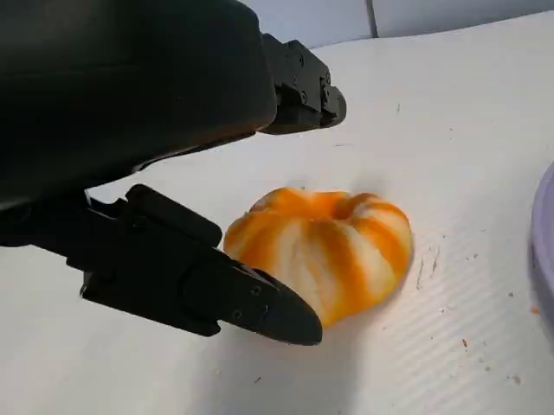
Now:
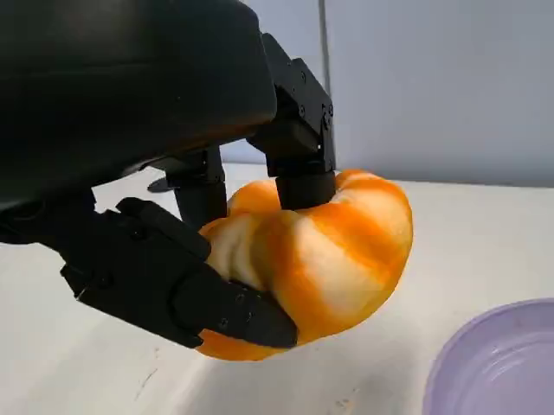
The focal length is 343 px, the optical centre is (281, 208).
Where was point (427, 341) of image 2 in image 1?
[523, 186]
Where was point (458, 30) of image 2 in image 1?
out of view
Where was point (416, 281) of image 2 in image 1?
[500, 131]
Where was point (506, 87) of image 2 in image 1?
out of view
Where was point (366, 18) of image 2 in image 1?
out of view
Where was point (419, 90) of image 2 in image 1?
out of view
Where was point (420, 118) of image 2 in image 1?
out of view
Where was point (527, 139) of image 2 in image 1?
out of view
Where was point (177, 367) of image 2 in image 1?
hidden
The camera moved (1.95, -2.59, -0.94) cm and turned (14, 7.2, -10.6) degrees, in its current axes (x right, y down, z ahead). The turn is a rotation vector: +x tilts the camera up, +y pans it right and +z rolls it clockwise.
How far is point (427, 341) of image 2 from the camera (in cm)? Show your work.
Match in image 1: (523, 186)
Lens distortion: small
With the camera's turn undone = (523, 186) rotated by (-14, -7.2, 10.6) degrees = (462, 308)
Shift in x = 462 - 427 = 35 px
Pixels from centre = 462 - 281 = 181 px
Depth = (focal length * move right - pixels from centre * move ahead) / shift = (343 * 1.95 - 181 * (-0.94)) / 35 = (668.85 - (-170.14)) / 35 = 838.99 / 35 = 24.0 cm
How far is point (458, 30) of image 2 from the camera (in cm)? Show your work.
Match in image 1: out of view, so can't triangulate
Depth by eye ~ 33.3 cm
